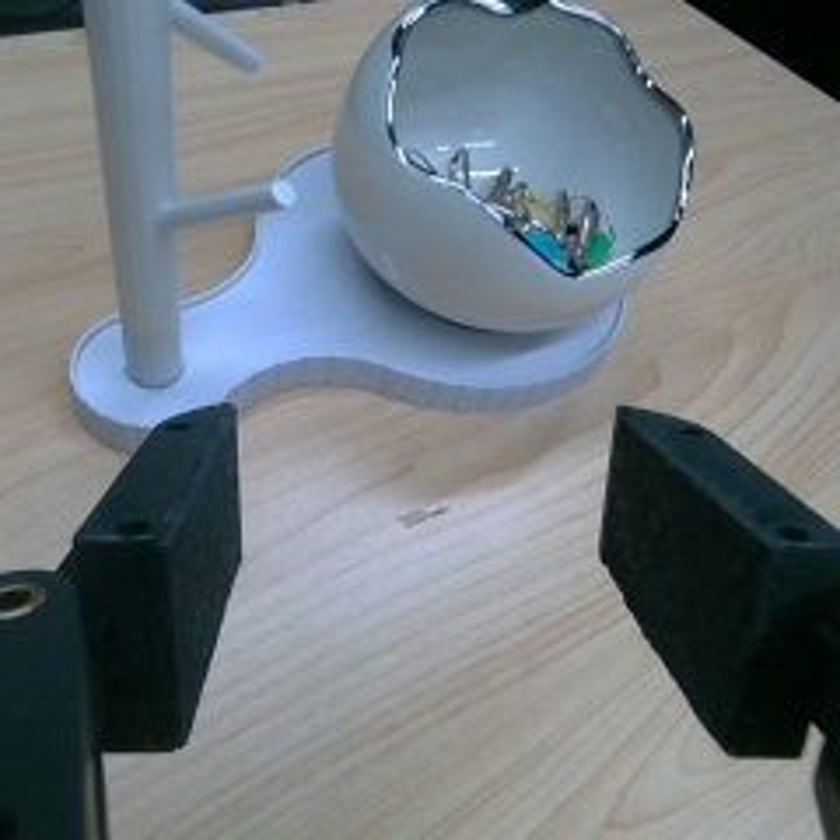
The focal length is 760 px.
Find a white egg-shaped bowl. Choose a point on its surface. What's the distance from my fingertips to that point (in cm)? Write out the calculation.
Where the fingertips would meet: at (415, 471), depth ~ 11.4 cm
White egg-shaped bowl: at (505, 78), depth ~ 32.5 cm
Ahead = object depth - fingertip depth = 32.5 - 11.4 = 21.1 cm
Right of the fingertips ~ 5.7 cm
Down from the fingertips ~ -15.4 cm
Total distance = sqrt(ahead**2 + right**2 + down**2) = sqrt(21.1**2 + 5.7**2 + (-15.4)**2) = 26.7 cm
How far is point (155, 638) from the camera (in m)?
0.074
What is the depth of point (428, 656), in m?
0.238
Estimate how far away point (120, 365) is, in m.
0.270
